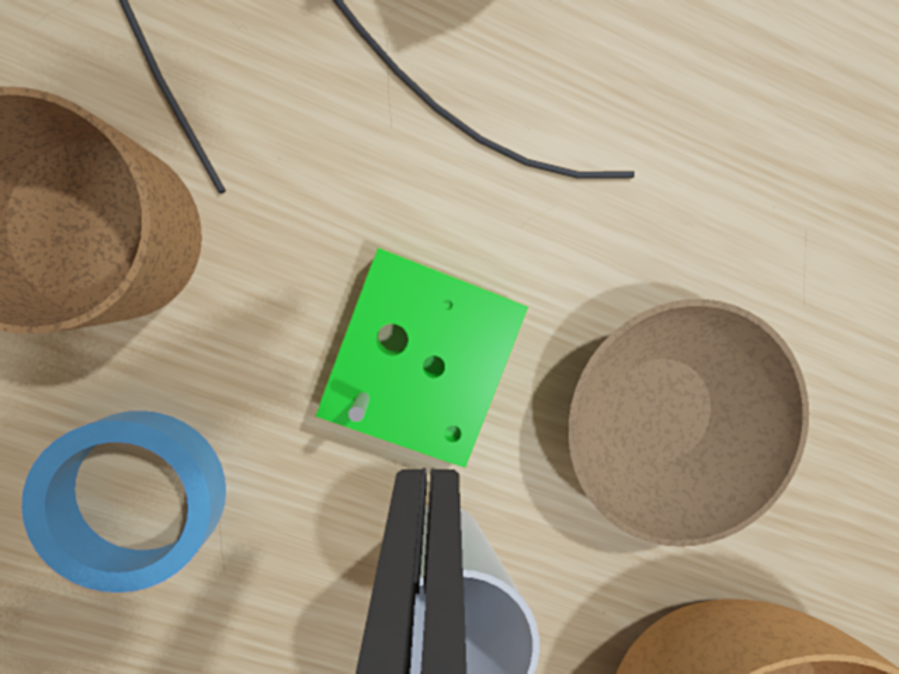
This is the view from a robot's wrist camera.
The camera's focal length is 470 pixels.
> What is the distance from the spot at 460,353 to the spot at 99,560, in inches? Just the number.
9.5
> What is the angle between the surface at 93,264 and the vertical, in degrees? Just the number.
90
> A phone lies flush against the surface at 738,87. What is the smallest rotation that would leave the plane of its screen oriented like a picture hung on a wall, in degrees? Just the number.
90
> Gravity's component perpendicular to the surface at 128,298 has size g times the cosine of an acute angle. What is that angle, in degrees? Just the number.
89
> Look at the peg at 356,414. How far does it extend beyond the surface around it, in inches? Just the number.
1.4
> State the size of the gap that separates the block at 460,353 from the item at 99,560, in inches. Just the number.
2.8
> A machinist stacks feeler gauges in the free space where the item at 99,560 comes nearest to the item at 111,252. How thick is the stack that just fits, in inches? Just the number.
2.1
